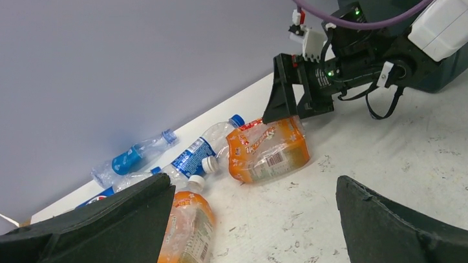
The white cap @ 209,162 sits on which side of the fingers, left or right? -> Left for the white cap @ 209,162.
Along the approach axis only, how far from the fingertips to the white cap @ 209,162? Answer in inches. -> 9.0 in along the approach axis.
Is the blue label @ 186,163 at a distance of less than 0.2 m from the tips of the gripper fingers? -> no
